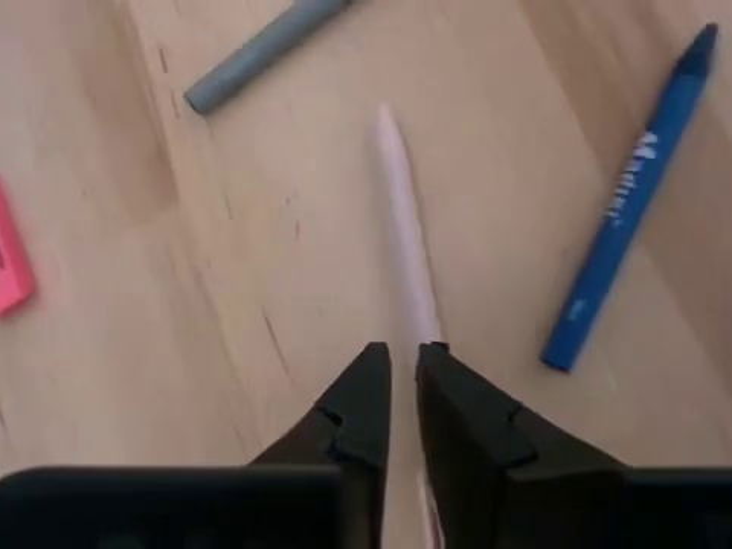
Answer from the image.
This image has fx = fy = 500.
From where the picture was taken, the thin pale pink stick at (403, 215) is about 13.3 cm away.
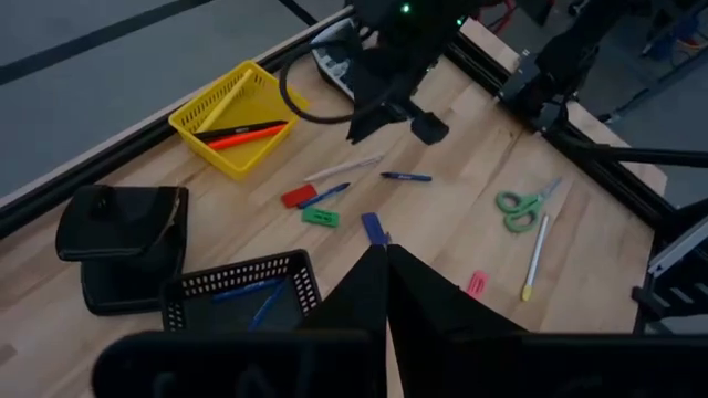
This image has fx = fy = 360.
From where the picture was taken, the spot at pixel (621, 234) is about 68.0 cm away.
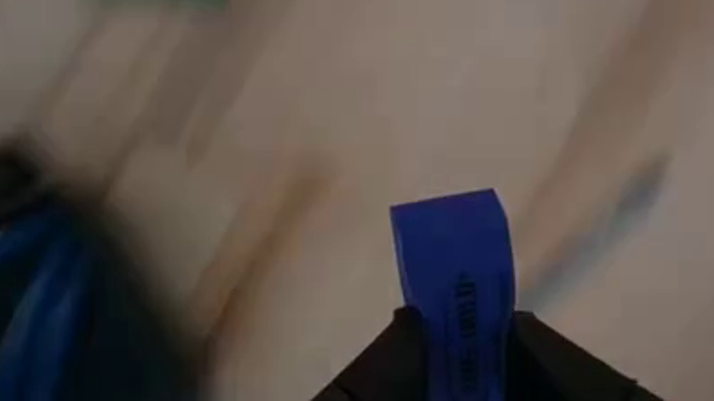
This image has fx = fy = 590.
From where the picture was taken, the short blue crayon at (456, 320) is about 10.1 cm away.
